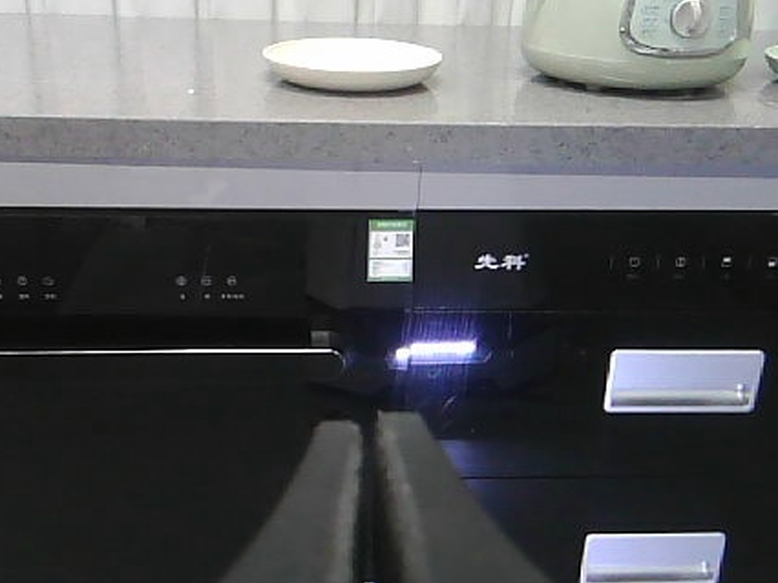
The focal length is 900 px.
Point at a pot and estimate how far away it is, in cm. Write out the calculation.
Position in the image: (641, 24)
Endpoints: (523, 18), (751, 24)
Size in the image = √((751 − 523)² + (24 − 18)²) = 228 px
Physical size ≈ 23.4 cm
Depth = focal length × physical size / size in the image = 900 × 23.4 / 228 = 92.4 cm
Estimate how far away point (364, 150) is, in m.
0.85
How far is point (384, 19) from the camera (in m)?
1.43
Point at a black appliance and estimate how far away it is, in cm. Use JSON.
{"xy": [685, 402], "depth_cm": 98.5}
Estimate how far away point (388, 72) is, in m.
0.92
